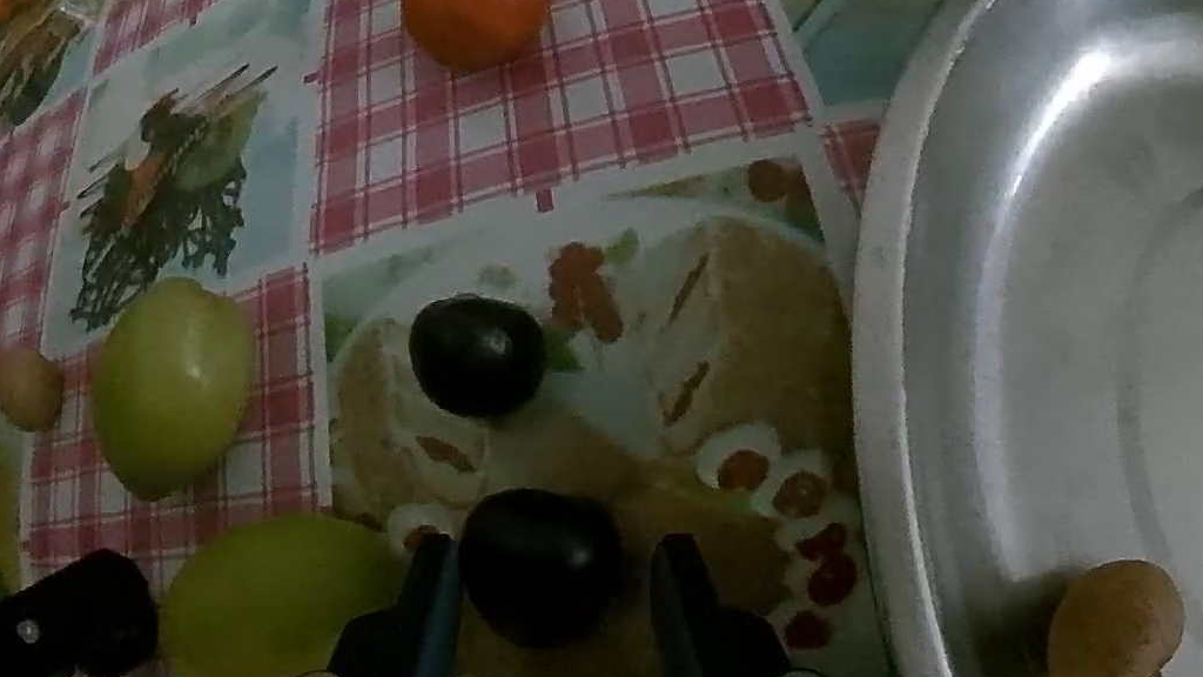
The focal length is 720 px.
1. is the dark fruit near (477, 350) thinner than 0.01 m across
no
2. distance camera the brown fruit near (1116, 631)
roughly 0.081 m
